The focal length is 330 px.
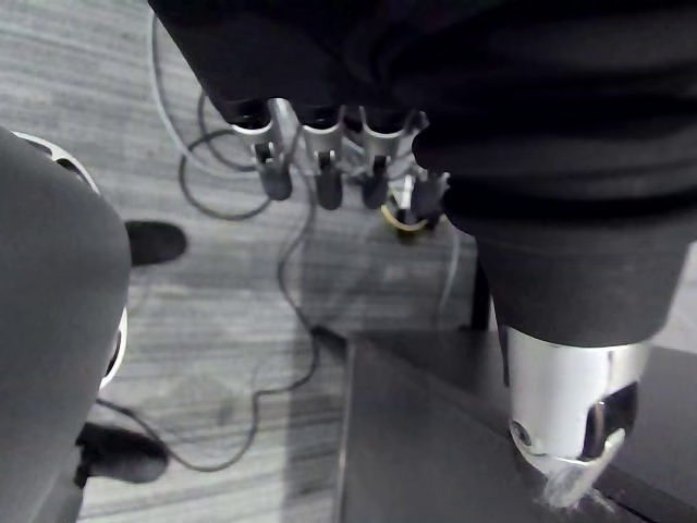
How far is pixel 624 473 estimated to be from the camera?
15.4 centimetres

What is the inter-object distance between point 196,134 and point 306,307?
37.1cm

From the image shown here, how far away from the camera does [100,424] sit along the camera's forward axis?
0.52 meters

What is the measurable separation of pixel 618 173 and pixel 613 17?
0.067ft

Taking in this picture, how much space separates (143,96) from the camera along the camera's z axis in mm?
531

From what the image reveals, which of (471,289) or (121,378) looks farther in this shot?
(471,289)

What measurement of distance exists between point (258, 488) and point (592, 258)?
753mm

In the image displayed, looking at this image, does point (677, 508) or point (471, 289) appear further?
point (471, 289)

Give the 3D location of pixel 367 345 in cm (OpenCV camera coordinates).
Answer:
(1.3, 9.2, 40.4)

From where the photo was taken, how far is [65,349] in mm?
149

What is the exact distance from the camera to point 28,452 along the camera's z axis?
0.13 metres

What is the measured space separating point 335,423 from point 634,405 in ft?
2.27

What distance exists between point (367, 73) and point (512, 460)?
0.23 metres

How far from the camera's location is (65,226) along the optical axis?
0.17 m

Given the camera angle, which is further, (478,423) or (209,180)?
(209,180)

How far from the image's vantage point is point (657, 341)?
507mm

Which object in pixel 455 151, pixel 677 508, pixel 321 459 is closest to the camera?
pixel 455 151

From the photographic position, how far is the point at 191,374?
1.885 ft

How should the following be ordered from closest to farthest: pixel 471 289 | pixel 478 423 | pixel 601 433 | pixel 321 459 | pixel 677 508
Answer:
pixel 601 433 → pixel 677 508 → pixel 478 423 → pixel 321 459 → pixel 471 289

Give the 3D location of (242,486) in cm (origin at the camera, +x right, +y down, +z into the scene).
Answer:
(-21.9, 40.9, 62.1)

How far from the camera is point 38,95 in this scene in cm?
47.7

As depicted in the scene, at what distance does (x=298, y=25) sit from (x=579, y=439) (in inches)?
5.00

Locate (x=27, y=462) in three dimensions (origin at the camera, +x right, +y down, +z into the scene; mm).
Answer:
(-134, 78, 129)
